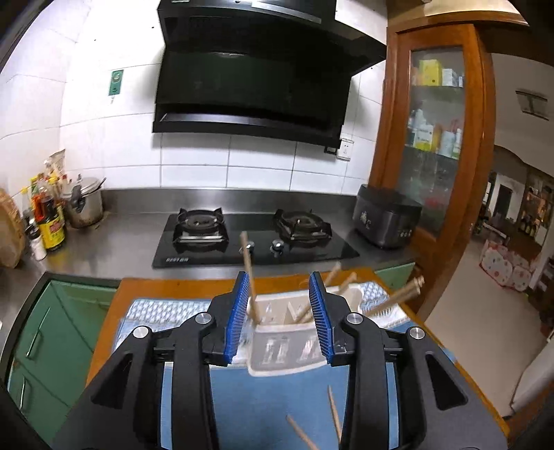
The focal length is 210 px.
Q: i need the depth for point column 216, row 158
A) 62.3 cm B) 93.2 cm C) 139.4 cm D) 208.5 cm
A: B
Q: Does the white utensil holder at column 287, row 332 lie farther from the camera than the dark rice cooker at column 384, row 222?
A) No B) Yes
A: A
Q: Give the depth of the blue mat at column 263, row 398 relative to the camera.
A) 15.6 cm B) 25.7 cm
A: B
